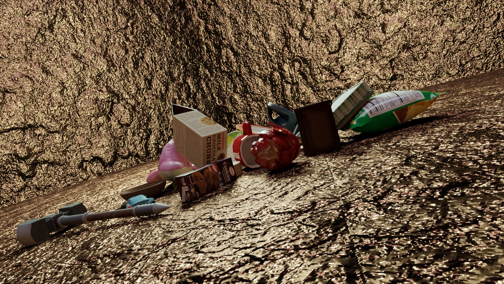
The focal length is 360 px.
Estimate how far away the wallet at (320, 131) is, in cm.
83.4
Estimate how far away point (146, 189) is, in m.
0.889
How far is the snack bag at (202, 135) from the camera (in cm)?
91.4
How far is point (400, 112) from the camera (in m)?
0.902
